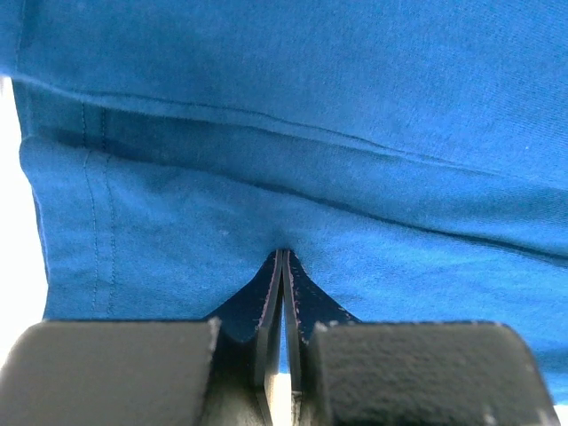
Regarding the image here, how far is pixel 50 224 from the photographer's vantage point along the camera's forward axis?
14.3cm

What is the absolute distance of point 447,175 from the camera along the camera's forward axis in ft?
0.449

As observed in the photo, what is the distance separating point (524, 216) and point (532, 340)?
77 mm

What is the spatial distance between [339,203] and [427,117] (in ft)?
0.149

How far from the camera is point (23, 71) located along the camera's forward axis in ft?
0.373

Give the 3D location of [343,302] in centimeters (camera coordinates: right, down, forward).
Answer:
(3.1, 4.3, 16.3)

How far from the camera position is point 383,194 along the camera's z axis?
0.139 meters

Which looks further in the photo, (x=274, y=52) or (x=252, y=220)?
(x=252, y=220)

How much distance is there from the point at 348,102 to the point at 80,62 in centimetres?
9.0

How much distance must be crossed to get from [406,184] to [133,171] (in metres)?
0.106

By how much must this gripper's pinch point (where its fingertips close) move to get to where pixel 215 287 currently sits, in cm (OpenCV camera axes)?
(-2.6, 1.7, 0.5)

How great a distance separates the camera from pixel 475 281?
0.160 m

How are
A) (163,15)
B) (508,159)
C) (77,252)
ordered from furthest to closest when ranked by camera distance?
1. (77,252)
2. (508,159)
3. (163,15)

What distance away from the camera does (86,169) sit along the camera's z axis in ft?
0.430

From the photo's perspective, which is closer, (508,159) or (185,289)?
(508,159)

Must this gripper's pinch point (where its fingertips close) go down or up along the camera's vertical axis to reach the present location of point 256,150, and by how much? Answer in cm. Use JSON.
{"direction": "up", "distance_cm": 4.1}

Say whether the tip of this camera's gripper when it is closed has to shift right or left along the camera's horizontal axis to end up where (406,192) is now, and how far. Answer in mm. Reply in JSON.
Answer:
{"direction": "right", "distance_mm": 54}

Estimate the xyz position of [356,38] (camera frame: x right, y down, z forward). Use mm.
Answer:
(26, -56, 112)

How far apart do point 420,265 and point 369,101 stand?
0.258 feet

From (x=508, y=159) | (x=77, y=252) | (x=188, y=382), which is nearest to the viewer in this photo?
(x=188, y=382)

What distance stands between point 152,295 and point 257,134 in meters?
0.087

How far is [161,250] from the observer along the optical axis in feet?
0.488

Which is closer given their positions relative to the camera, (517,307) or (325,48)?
(325,48)

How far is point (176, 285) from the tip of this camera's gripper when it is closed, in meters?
0.047

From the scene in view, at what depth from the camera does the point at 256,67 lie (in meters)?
0.115

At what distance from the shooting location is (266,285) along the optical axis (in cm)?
10.2

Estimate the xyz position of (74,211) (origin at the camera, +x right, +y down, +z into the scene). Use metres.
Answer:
(-0.082, 0.000, 0.141)
